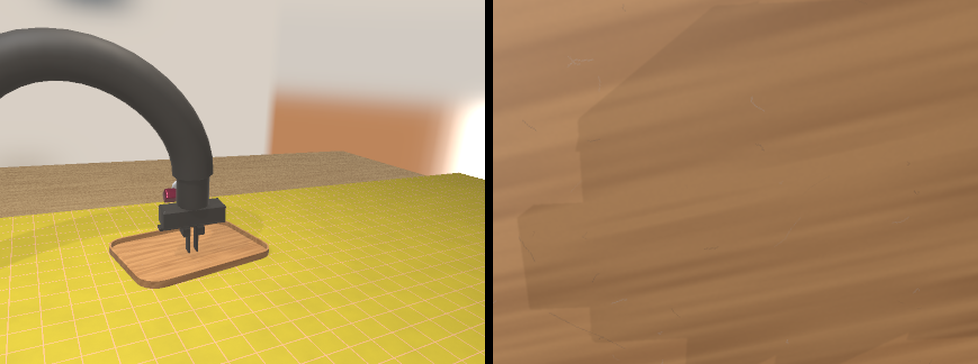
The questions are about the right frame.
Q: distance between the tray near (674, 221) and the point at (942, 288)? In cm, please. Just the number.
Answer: 5.0
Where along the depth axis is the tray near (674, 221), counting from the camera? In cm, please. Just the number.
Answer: 10.9
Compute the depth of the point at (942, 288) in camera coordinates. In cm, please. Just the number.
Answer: 12.3
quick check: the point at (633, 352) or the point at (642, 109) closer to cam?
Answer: point at (642, 109)
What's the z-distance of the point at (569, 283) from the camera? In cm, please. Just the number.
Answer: 11.3
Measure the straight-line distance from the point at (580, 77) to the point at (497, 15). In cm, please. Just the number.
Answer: 1.3
